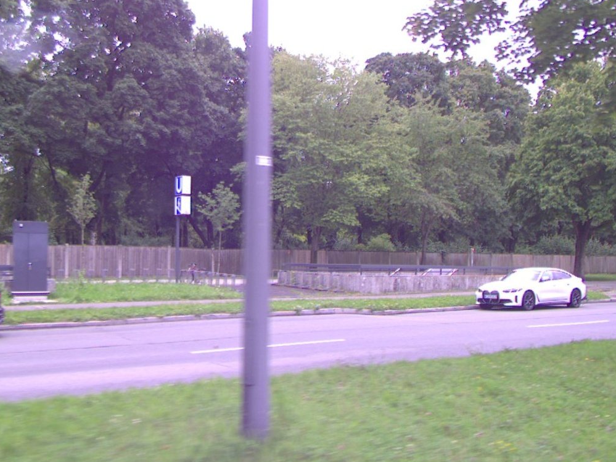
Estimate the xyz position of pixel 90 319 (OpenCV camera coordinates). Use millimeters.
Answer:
(-5490, 2147, 14752)

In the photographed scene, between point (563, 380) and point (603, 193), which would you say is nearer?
point (563, 380)

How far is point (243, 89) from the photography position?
4.13m

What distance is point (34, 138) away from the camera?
122 ft

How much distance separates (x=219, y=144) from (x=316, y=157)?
26.7 feet

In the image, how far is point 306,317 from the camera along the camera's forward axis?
15425mm

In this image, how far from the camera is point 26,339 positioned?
1068cm

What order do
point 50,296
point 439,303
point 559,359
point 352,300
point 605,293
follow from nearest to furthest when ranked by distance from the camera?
point 559,359
point 50,296
point 352,300
point 439,303
point 605,293

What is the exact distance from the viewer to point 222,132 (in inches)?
1549

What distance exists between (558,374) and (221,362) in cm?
418

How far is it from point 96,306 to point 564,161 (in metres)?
32.0

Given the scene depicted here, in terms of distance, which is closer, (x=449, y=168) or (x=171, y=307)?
(x=171, y=307)

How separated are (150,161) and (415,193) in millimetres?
20394

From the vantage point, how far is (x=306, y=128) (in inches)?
1526

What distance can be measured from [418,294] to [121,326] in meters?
12.9

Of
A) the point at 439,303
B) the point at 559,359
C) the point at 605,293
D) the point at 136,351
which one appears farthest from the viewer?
the point at 605,293

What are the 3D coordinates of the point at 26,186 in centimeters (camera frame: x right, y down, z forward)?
(-2437, -376, 5018)

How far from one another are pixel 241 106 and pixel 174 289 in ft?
53.8

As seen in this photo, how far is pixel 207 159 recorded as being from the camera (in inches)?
1718

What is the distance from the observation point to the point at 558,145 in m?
39.5

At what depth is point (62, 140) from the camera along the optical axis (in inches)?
1301

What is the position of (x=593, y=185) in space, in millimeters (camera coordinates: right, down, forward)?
(19910, -3029, 46086)

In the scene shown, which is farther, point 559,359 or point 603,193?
point 603,193
